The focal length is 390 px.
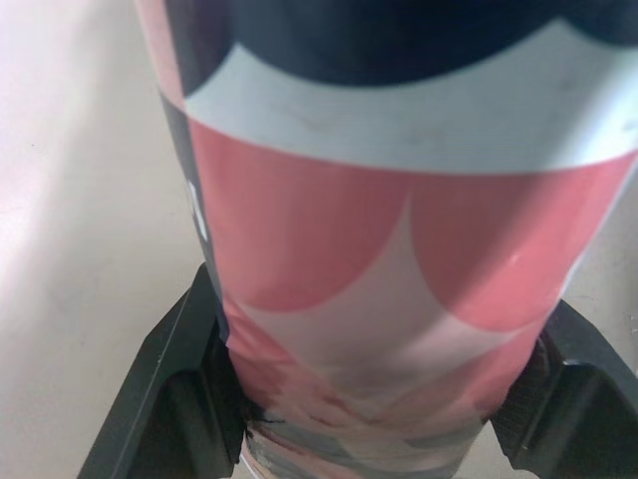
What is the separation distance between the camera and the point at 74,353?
118mm

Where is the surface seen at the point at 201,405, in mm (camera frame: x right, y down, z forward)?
(-19, 26, 60)

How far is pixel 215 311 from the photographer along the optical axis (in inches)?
2.51

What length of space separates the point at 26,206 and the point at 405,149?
0.480 feet

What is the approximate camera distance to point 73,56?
0.514 feet

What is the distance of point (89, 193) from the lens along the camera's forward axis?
137mm

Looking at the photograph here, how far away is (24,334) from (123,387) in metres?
0.090

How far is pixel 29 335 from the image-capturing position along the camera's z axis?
0.396 feet

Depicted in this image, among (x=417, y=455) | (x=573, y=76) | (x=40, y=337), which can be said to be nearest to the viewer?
(x=573, y=76)

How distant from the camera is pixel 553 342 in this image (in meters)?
0.060

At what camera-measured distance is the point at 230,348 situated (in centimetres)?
6.2

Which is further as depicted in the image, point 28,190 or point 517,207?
point 28,190

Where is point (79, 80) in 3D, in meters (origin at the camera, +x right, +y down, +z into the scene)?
(-0.096, -0.062, 0.153)

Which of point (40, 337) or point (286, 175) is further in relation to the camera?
point (40, 337)

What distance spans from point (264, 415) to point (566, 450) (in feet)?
0.158

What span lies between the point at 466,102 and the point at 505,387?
0.046 metres

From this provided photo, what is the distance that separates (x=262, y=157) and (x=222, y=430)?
46 millimetres

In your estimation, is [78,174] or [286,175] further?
[78,174]

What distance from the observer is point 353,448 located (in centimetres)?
6.2

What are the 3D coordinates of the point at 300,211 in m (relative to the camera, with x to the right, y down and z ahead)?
(-0.003, -0.003, 0.050)

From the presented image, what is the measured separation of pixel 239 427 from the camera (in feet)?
0.226

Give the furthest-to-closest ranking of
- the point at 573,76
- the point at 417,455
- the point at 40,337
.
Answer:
the point at 40,337 > the point at 417,455 > the point at 573,76

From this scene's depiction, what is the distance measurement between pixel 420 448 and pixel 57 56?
18.9 cm
